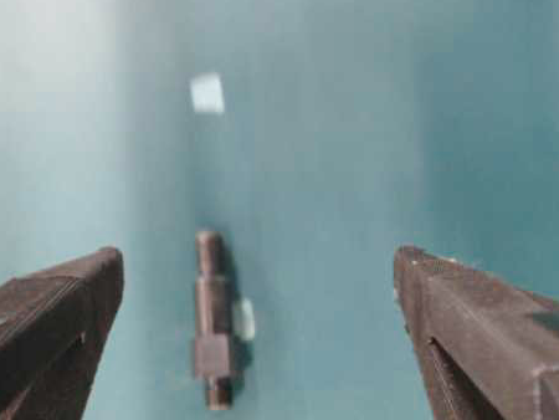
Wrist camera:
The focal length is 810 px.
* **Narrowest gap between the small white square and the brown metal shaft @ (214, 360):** 0.048 m
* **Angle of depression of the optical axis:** 79 degrees
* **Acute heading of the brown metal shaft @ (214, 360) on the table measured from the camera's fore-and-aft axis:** 3 degrees
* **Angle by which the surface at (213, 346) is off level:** 10 degrees
